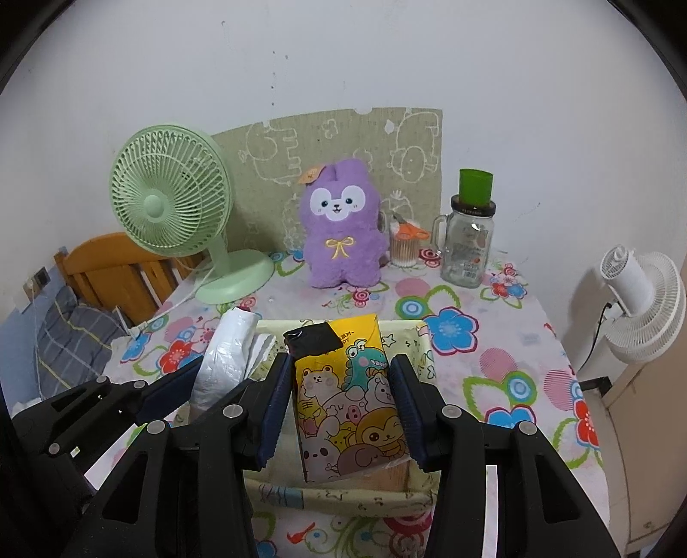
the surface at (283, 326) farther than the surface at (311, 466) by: 0.150 m
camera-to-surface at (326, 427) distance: 0.096 m
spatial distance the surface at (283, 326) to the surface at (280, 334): 0.008 m
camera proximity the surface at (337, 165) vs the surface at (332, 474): the surface at (332, 474)
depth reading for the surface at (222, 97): 0.372 m
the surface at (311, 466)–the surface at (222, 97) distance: 0.579 m
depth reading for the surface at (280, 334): 0.239 m
